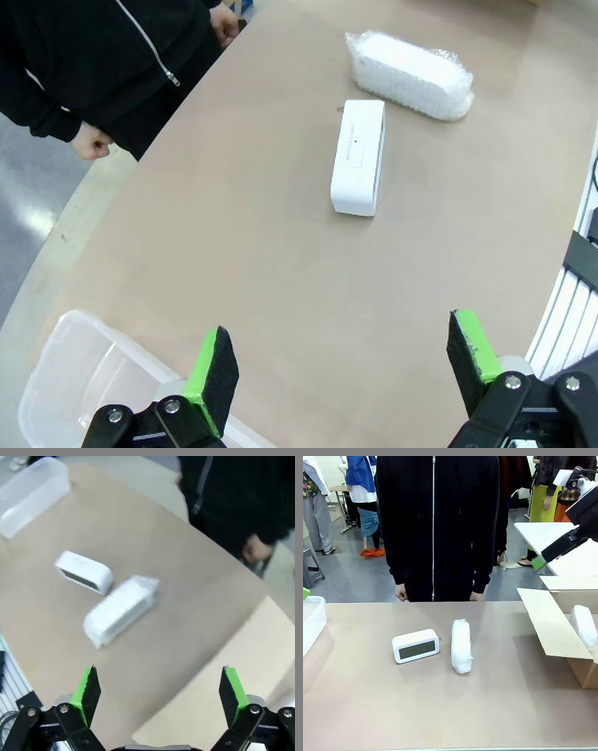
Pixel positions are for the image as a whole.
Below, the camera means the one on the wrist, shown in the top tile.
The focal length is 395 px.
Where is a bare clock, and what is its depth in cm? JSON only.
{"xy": [358, 159], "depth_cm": 43.7}
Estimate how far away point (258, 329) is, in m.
0.457
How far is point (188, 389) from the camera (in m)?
0.102
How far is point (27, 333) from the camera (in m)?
1.456
